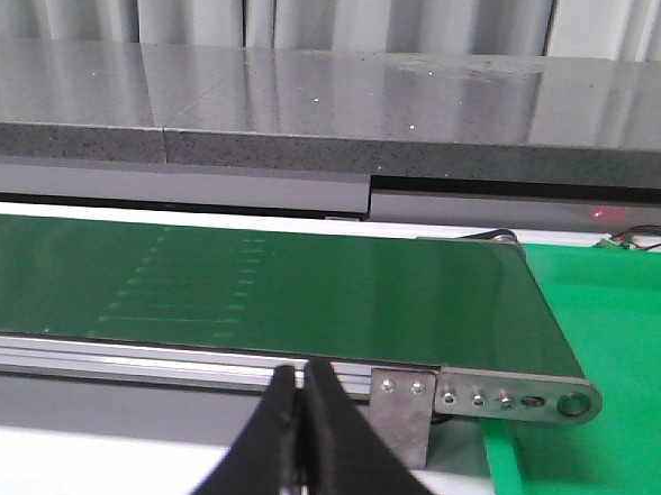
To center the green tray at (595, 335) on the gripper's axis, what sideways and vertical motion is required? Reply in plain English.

It's 22.8cm to the right and 13.8cm down.

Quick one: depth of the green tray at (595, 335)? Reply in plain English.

Estimated at 43.0cm.

